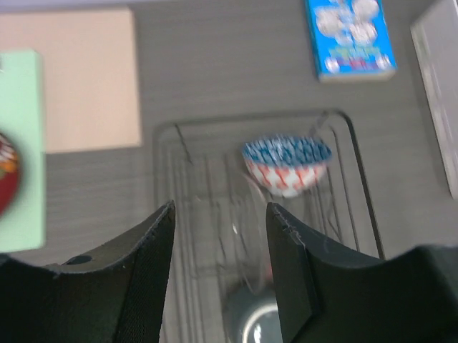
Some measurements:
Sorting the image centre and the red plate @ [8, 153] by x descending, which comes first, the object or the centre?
the centre
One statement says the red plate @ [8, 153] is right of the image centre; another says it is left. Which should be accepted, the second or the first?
the second
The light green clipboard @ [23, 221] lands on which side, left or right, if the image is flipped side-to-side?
right
